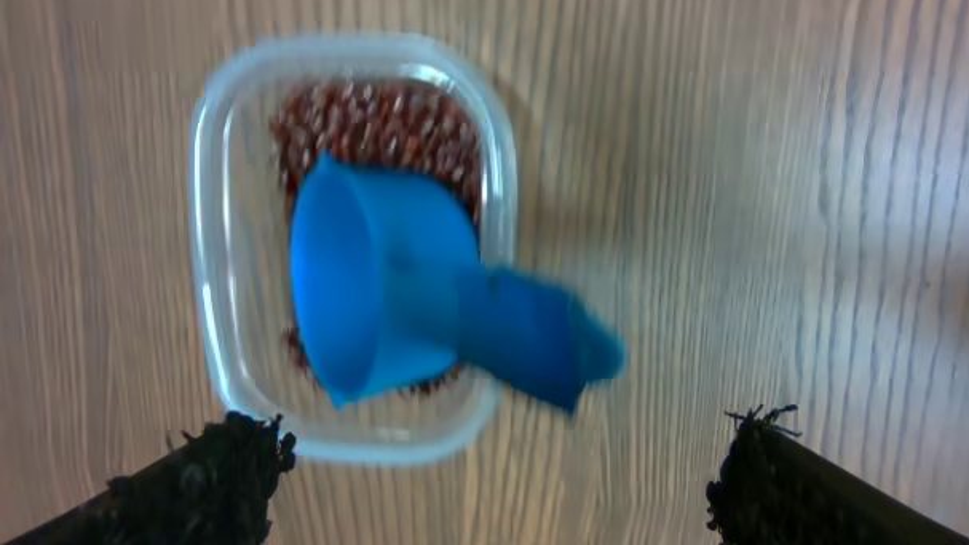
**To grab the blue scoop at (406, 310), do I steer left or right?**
left

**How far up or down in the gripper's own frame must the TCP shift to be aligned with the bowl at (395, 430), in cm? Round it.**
down: 8 cm

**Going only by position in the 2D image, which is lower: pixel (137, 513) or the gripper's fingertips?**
pixel (137, 513)

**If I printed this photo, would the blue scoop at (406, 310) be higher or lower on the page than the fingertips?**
higher

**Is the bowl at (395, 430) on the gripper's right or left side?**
left

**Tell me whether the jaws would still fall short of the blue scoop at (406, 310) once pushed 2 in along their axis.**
yes

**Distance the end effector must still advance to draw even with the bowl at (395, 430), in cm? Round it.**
9 cm

